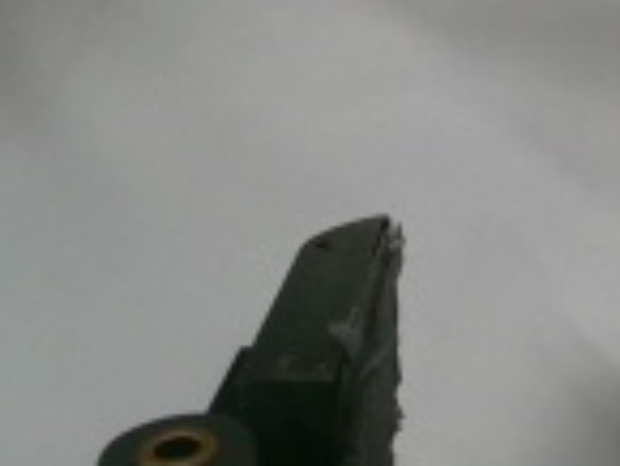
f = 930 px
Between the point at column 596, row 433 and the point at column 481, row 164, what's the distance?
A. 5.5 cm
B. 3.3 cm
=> A. 5.5 cm
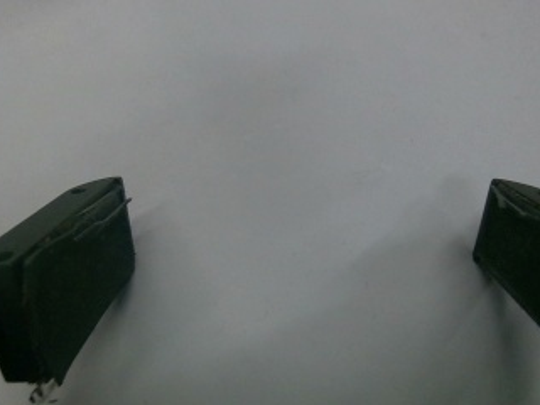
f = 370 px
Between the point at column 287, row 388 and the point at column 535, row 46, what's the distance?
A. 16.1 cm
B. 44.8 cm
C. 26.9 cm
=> A. 16.1 cm
